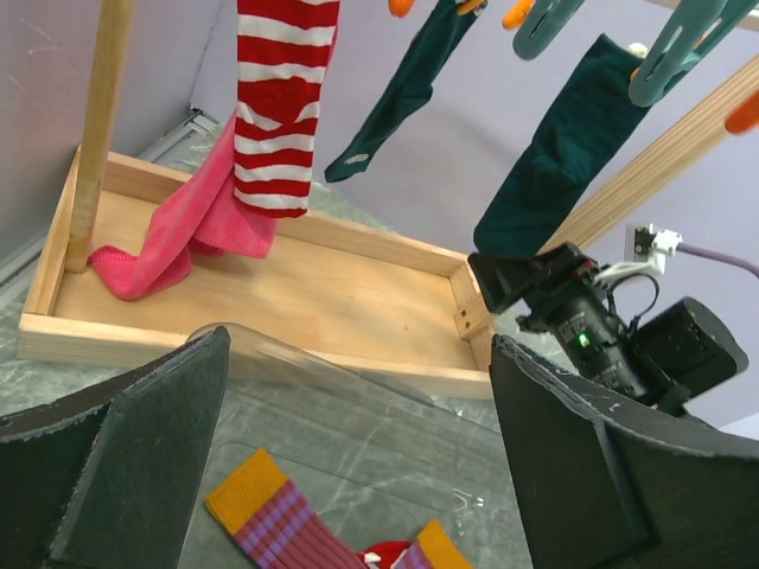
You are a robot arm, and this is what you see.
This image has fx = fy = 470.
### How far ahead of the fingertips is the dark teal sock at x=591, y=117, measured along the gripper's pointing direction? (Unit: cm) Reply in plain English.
Ignoring sideways offset, the dark teal sock at x=591, y=117 is ahead of the fingertips along the approach axis by 31.6 cm.

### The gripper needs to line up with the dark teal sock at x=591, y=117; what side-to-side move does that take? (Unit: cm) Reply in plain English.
The left-right offset of the dark teal sock at x=591, y=117 with respect to the end effector is 20.0 cm to the right.

